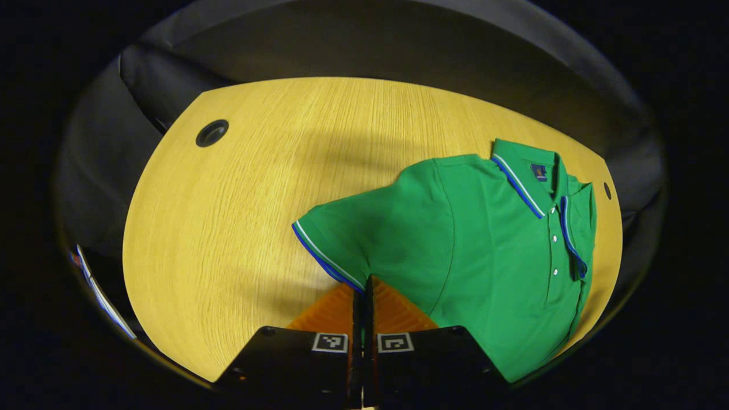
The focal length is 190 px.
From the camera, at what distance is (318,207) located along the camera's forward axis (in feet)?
0.487

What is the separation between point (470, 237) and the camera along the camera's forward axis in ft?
0.500

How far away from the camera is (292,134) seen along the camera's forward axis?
0.553ft

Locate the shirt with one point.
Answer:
[491, 257]

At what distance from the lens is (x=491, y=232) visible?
15.4 cm

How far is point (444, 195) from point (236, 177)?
0.680 ft

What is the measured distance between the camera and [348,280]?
0.129m

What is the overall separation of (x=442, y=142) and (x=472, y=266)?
0.482ft

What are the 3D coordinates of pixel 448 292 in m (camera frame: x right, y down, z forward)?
(0.076, 0.090, 0.137)

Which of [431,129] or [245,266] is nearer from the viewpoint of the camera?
[245,266]

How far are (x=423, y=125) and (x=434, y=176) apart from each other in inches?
2.82

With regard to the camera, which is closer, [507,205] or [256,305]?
[256,305]

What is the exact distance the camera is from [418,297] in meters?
0.132

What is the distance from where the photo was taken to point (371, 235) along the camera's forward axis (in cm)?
14.8

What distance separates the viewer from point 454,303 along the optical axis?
0.132 m

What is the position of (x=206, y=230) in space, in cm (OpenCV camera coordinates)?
(-16.1, 2.9, 13.5)

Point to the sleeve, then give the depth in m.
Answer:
[336,239], 0.142 m

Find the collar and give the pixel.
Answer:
(523, 180)

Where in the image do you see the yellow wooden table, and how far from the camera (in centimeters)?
(228,216), 14.1 centimeters
